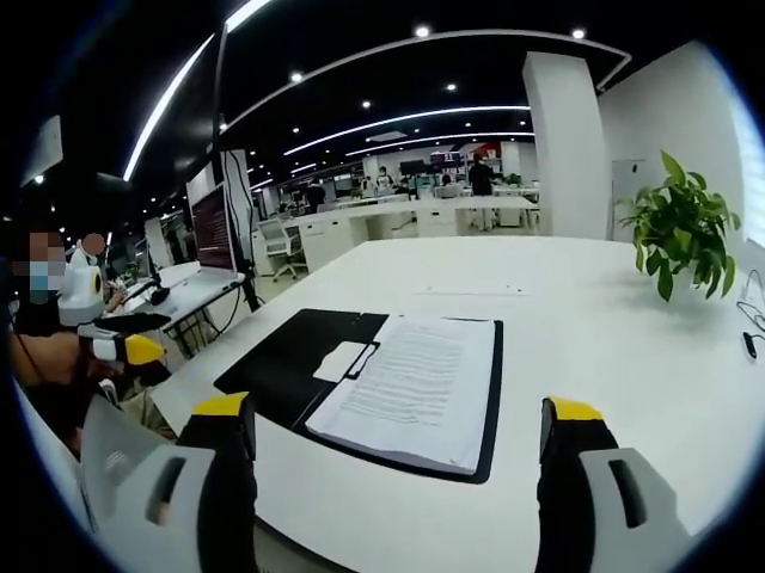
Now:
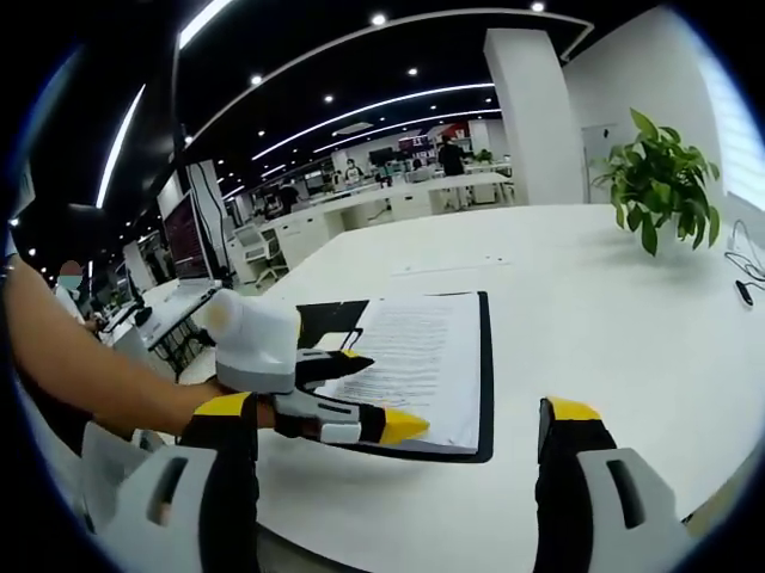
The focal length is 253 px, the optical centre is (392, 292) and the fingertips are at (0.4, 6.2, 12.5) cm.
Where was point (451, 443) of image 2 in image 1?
[453, 462]
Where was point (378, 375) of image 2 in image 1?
[390, 390]
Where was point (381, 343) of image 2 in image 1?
[397, 359]
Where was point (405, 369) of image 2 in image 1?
[417, 388]
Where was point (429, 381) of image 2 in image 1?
[439, 402]
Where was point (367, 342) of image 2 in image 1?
[383, 356]
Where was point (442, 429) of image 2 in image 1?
[446, 448]
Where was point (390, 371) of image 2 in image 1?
[402, 388]
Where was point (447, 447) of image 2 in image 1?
[449, 466]
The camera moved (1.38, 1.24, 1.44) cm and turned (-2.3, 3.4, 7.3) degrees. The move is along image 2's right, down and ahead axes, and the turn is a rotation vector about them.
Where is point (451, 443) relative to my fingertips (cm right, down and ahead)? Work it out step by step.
Match in image 1: (453, 462)
Lens distortion: too large to triangulate
Depth by eye ≈ 20.7 cm
Right of the camera ≈ 5.7 cm
Down from the camera ≈ 14.5 cm
Offset = (right, down, depth) - fingertips = (5.7, 14.5, 20.7) - (0.4, 6.2, 12.5) = (5.3, 8.3, 8.2) cm
Is that point where the fingertips would close? no
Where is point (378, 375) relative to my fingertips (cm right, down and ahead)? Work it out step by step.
Match in image 1: (390, 390)
Lens distortion: too large to triangulate
Depth by eye ≈ 31.8 cm
Right of the camera ≈ -1.8 cm
Down from the camera ≈ 10.9 cm
Offset = (right, down, depth) - fingertips = (-1.8, 10.9, 31.8) - (0.4, 6.2, 12.5) = (-2.2, 4.7, 19.3) cm
Is that point where the fingertips would close? no
